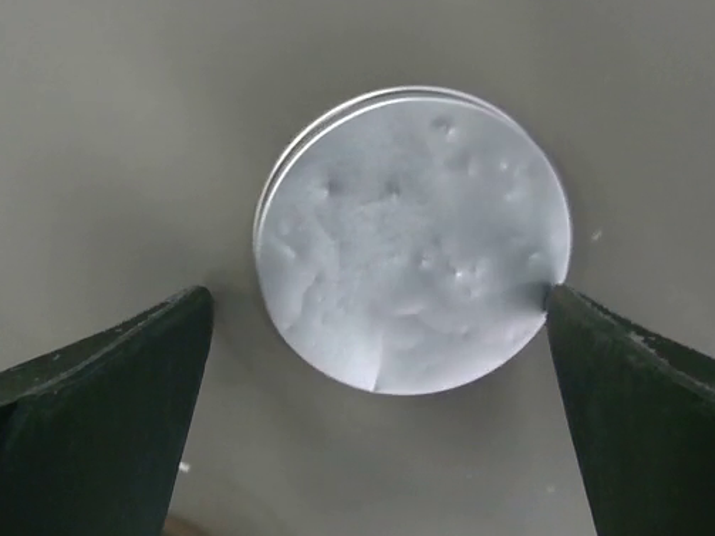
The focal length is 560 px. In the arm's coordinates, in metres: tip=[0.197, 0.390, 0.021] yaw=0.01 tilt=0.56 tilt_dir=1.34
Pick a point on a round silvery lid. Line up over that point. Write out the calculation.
Round silvery lid: at (412, 231)
Spot straight below the gripper: (376, 297)
Error right in the image: about 0.009 m
Error up in the image: about 0.019 m
Image right, in the arm's axes = (cos(yaw), sin(yaw)) = (cos(0.01), sin(0.01)) = (1.000, 0.010)
Image up, in the arm's axes = (-sin(yaw), cos(yaw)) = (-0.010, 1.000)
Move = error right * image right + error up * image up = 0.009 * (1.000, 0.010) + 0.019 * (-0.010, 1.000) = (0.009, 0.019) m
Goal = tip + move = (0.197, 0.390) + (0.009, 0.019) = (0.206, 0.409) m
Length of the move = sqrt(0.009^2 + 0.019^2) = 0.021 m
Already lined up (within 0.02 m)? 0.021 >= 0.02, so no
